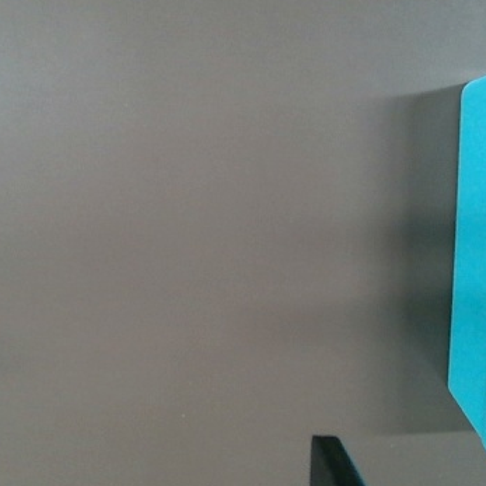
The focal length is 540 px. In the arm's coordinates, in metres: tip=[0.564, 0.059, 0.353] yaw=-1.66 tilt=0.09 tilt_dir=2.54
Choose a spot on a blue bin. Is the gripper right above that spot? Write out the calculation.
Blue bin: pixel (479, 264)
Where the gripper would land: (193, 241)
Gap right in the image ≈ 0.243 m
Gap up in the image ≈ -0.011 m
Image right, in the arm's axes = (cos(yaw), sin(yaw)) = (cos(-1.66), sin(-1.66)) = (-0.089, -0.996)
Image up, in the arm's axes = (-sin(yaw), cos(yaw)) = (0.996, -0.089)
Move = gap right * image right + gap up * image up = 0.243 * (-0.089, -0.996) + (-0.011) * (0.996, -0.089) = (-0.033, -0.241) m
Goal = tip + move = (0.564, 0.059) + (-0.033, -0.241) = (0.531, -0.182) m
Distance to move = sqrt((-0.033)^2 + (-0.241)^2) = 0.243 m
Lined up (within 0.02 m)? 0.243 >= 0.02, so no
